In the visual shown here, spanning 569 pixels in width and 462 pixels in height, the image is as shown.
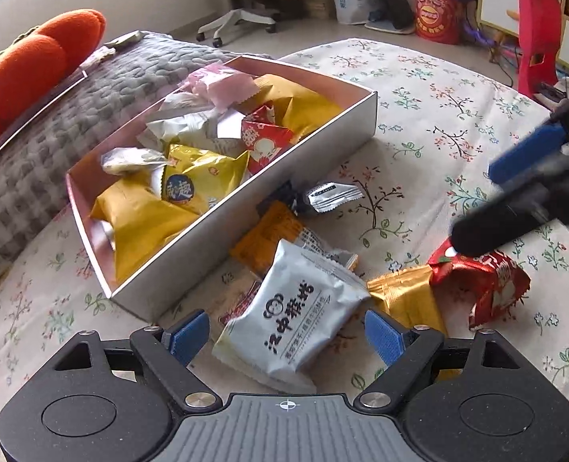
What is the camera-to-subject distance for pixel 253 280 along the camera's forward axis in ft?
0.652

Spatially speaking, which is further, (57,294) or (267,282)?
(57,294)

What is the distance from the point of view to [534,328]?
134 millimetres

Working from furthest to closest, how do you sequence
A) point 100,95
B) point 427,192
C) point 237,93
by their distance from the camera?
point 100,95, point 237,93, point 427,192

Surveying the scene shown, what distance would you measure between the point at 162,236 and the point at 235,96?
132 mm

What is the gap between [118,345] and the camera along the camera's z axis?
0.273 feet

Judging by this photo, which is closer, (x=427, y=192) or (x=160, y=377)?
(x=160, y=377)

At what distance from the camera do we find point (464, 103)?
0.284 meters

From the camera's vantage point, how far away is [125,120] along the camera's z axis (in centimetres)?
30.0

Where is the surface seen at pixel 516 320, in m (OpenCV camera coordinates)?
(0.147, 0.055, 0.141)

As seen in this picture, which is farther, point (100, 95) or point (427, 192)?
point (100, 95)

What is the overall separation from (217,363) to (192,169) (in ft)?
0.429

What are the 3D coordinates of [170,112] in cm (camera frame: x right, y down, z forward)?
(-10.4, -10.8, 24.4)

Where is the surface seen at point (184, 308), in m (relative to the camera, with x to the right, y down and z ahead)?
(-0.070, 0.053, 0.193)

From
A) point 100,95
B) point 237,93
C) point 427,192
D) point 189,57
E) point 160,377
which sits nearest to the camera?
point 160,377

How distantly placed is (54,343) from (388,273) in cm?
27.0

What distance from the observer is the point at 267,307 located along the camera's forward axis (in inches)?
6.02

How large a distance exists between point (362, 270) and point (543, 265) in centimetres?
14.4

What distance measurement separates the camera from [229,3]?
1.512m

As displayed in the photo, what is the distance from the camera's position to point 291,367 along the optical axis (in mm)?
140

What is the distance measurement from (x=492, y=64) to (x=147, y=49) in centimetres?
141.5

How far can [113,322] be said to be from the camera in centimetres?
19.3
